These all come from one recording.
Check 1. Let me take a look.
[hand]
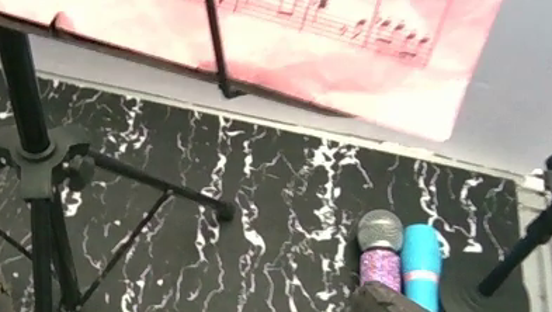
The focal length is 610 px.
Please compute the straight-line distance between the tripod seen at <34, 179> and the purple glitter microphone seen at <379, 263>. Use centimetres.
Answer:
40.0 cm.
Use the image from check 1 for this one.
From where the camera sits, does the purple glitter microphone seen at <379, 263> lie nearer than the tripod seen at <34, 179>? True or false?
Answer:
False.
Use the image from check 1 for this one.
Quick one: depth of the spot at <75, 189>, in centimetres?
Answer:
41.3 cm.
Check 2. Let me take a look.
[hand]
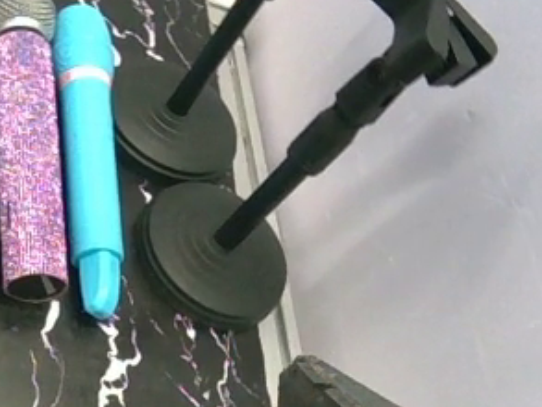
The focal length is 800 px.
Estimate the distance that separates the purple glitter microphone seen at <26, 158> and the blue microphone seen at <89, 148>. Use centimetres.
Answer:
4.7 cm.
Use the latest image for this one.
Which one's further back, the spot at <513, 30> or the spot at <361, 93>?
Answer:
The spot at <513, 30>.
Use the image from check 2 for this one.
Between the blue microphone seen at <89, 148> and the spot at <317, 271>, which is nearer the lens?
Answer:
The blue microphone seen at <89, 148>.
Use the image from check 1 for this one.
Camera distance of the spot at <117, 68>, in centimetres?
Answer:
80.3 cm.
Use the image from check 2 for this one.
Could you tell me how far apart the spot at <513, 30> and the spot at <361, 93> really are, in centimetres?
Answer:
12.8 cm.
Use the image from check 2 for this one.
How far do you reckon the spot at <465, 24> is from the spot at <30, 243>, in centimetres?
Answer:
24.5 cm.
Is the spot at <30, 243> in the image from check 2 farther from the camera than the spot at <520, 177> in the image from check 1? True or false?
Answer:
False.
